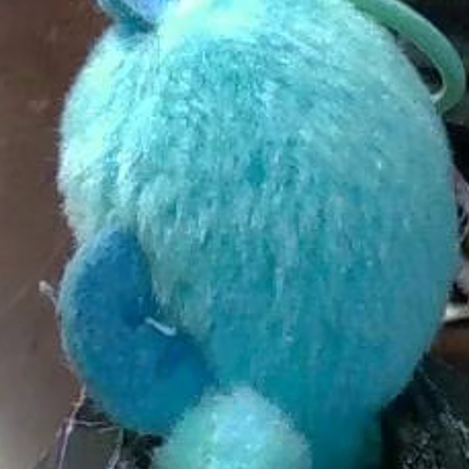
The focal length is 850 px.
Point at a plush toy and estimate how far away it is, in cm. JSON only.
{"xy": [257, 187], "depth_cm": 7.7}
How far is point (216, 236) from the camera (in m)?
0.077
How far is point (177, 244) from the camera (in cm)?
7.8
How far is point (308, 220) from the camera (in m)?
0.078
